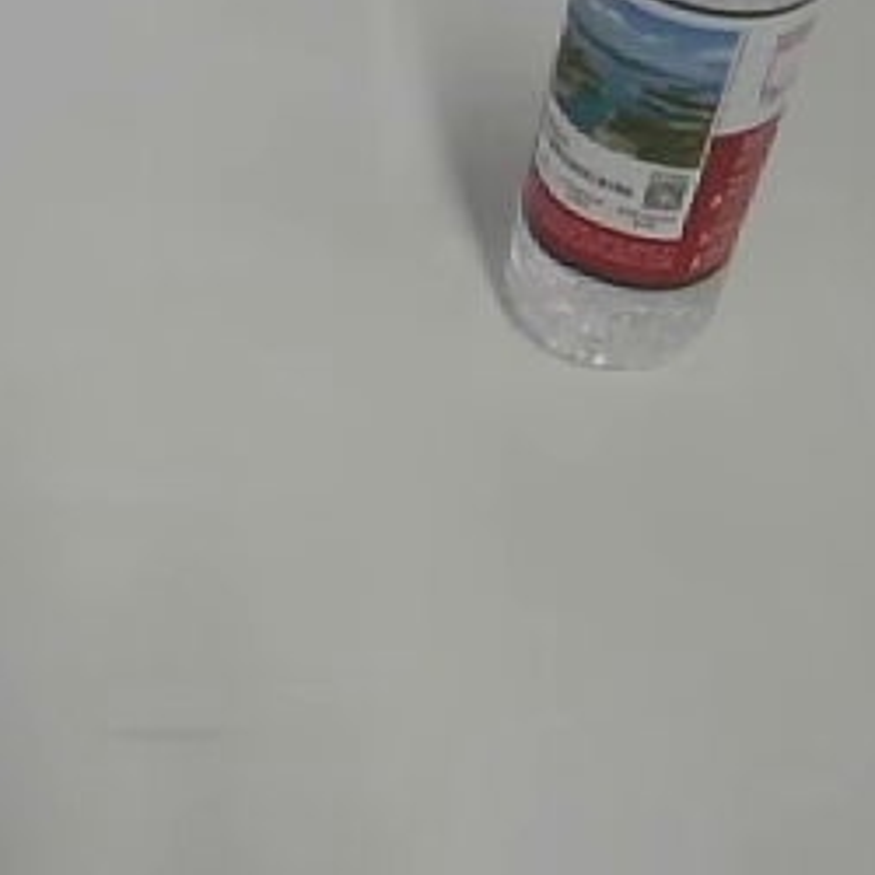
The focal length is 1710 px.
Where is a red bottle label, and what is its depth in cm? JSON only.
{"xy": [663, 106], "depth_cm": 42.0}
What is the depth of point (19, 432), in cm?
44.9
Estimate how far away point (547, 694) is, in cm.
41.0
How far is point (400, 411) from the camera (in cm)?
46.9
